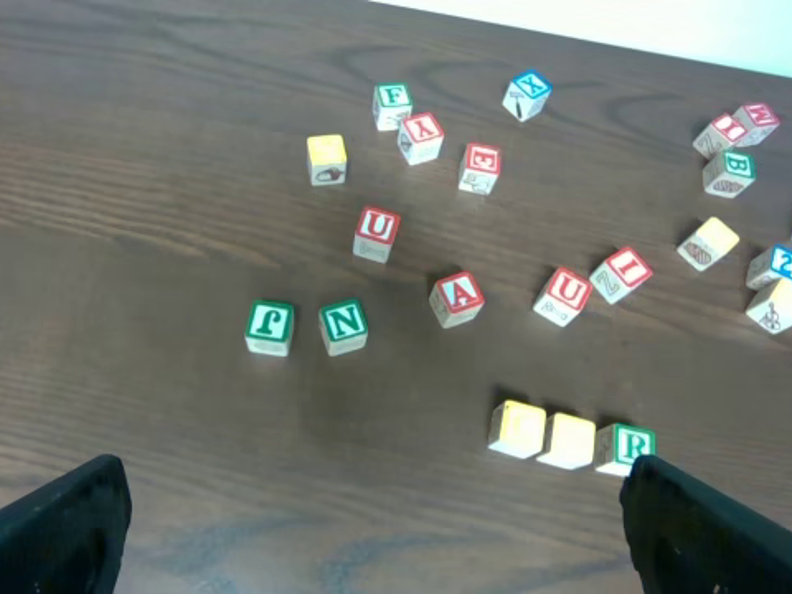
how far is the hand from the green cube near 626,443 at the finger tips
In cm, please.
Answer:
33.5 centimetres.
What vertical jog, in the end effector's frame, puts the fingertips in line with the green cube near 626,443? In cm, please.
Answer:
Down 18.2 centimetres.
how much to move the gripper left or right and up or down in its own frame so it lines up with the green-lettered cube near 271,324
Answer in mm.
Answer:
Left 71 millimetres, down 114 millimetres.
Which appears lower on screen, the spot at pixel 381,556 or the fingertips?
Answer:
The spot at pixel 381,556.
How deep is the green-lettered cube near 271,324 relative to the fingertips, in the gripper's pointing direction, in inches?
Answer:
10.4 inches.
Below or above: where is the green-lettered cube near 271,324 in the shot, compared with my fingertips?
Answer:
Above.
